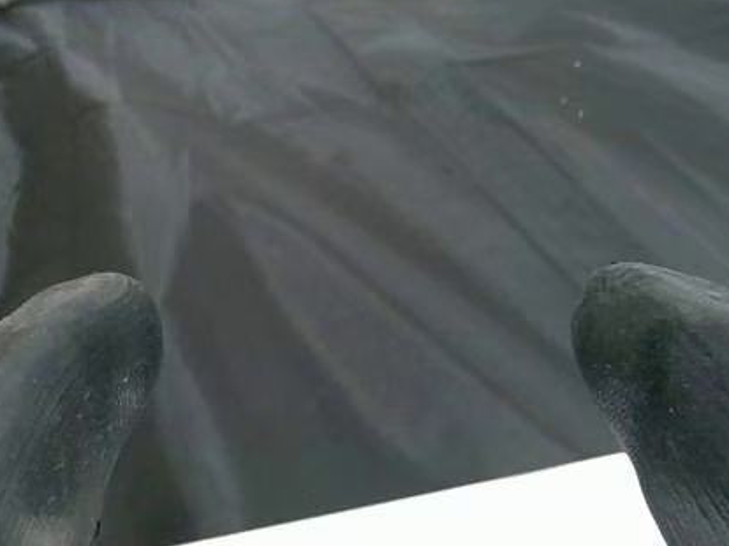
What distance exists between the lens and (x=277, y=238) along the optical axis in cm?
23.9

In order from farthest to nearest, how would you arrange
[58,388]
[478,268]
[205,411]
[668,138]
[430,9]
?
[430,9] → [668,138] → [478,268] → [205,411] → [58,388]

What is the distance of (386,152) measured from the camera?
0.968ft

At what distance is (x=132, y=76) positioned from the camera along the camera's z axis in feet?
1.131

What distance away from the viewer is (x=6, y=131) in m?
0.295

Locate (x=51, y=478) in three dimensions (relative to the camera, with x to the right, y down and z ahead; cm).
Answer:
(-2.9, 1.9, 6.5)

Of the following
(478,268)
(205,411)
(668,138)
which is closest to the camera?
(205,411)

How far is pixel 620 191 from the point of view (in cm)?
28.1

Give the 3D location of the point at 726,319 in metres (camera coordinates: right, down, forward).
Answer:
(0.037, 0.005, 0.077)

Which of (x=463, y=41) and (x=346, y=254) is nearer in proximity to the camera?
(x=346, y=254)

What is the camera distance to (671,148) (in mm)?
313

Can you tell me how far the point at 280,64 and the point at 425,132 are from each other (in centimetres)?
10.2

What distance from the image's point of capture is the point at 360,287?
0.721ft

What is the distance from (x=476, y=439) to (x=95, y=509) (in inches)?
4.20

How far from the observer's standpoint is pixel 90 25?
1.312 ft

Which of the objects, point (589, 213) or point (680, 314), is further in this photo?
point (589, 213)

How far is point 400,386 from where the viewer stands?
18.7cm

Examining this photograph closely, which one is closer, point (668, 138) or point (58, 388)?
point (58, 388)

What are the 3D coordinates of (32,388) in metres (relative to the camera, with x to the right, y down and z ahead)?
(-0.031, 0.011, 0.065)

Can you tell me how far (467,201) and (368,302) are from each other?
72mm

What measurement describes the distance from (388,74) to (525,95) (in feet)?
0.224

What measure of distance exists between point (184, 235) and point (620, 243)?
0.482 feet

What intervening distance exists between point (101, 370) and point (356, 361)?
120mm
